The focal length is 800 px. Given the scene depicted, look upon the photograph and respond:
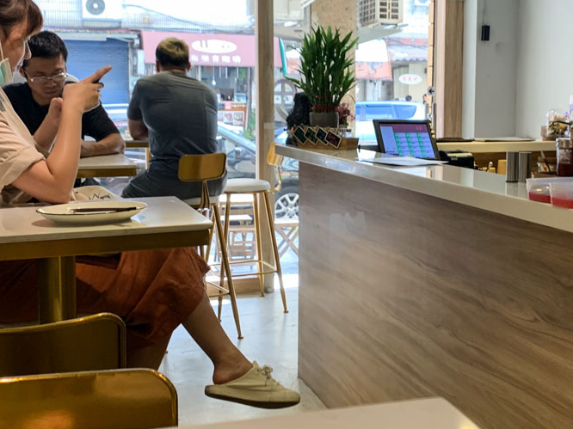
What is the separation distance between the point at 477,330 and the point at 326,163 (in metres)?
1.05

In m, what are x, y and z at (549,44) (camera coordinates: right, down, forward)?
(1.94, -1.26, 5.75)

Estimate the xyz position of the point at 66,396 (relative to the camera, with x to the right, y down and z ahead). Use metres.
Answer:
(-0.33, 0.27, 1.25)

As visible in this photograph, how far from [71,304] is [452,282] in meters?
1.12

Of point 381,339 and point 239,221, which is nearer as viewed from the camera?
point 381,339

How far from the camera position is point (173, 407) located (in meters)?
1.27

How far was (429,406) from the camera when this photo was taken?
3.36 feet

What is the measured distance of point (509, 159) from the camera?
7.05 ft

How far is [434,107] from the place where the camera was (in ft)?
21.1

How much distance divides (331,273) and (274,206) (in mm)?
2746

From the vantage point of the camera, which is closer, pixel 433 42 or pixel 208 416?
pixel 208 416

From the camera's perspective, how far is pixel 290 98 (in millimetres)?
6148

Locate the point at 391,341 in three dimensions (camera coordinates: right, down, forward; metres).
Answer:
(0.38, 0.46, 2.92)

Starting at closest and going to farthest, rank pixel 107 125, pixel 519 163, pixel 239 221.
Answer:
pixel 519 163 < pixel 107 125 < pixel 239 221

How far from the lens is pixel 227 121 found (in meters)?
6.08

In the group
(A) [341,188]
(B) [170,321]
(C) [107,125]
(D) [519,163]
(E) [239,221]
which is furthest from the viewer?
(E) [239,221]

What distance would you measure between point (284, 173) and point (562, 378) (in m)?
4.45

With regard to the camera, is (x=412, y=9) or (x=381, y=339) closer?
(x=381, y=339)

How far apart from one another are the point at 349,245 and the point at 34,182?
1.33m

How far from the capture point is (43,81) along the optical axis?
3.99 m

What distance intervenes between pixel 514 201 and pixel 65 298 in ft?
4.15

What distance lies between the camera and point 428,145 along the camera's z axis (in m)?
3.37

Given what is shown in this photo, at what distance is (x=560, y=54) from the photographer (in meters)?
5.62
